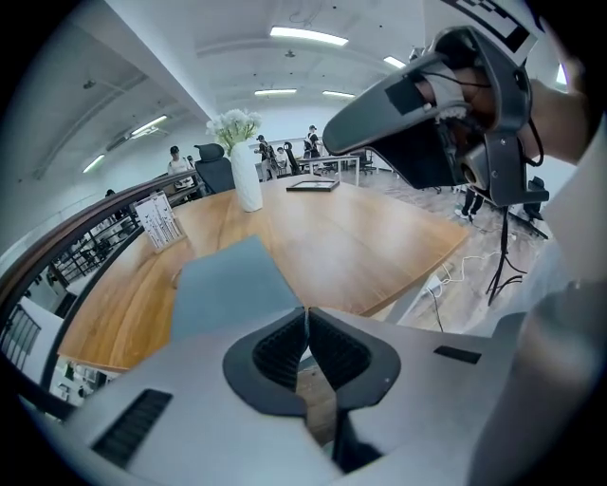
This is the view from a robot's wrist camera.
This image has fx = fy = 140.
The distance of the spot at pixel (419, 233) from the notebook at (229, 284) is about thirty-five centimetres.
Relative to the camera, the spot at pixel (342, 262) sits at a depth of twenty-one centimetres.
In this image, the depth of the spot at pixel (419, 233) is roughly twenty-four centimetres.
